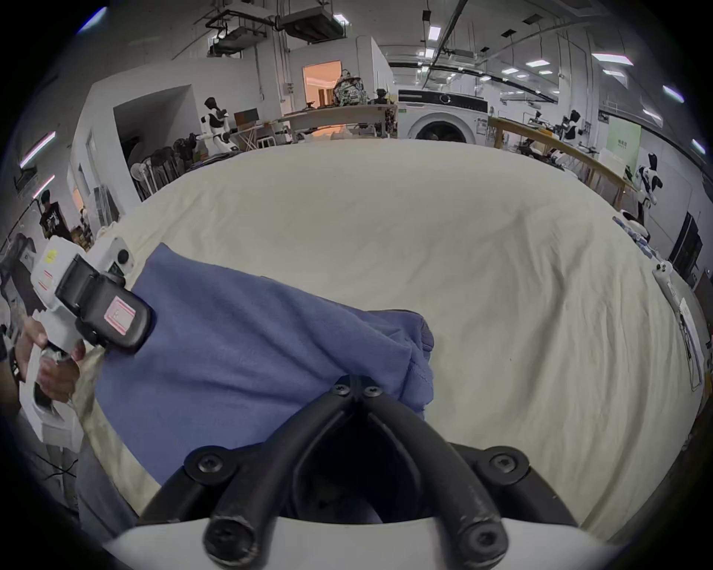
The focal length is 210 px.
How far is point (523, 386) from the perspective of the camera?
0.312 feet

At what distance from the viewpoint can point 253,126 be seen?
3.616m

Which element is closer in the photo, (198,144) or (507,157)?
(507,157)

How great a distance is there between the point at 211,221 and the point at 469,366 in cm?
37.8

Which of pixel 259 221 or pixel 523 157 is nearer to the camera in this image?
pixel 259 221

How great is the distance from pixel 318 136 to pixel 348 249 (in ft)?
6.570

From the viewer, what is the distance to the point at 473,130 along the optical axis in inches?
37.83

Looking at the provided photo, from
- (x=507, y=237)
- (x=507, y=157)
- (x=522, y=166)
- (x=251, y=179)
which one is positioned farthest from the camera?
(x=507, y=157)

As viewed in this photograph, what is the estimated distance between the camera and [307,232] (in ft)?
0.737

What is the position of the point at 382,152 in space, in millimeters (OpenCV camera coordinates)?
(72, -362, 503)

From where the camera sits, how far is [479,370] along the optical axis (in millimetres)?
110

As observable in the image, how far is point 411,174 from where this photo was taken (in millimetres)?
346

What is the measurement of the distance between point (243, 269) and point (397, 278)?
148 mm

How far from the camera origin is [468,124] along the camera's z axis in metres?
0.940

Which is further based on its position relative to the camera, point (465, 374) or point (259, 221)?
point (259, 221)

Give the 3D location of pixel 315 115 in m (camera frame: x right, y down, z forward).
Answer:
(-0.288, -1.204, 1.163)

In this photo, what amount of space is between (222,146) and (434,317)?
4.155 meters

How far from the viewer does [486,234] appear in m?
0.205

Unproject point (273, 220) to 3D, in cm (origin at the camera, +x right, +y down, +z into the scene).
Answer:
(-10.7, -8.3, 25.2)

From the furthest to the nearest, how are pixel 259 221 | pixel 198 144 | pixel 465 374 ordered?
1. pixel 198 144
2. pixel 259 221
3. pixel 465 374

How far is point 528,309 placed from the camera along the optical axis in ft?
0.436

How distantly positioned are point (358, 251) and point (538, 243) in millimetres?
221

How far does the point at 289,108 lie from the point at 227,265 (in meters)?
6.695
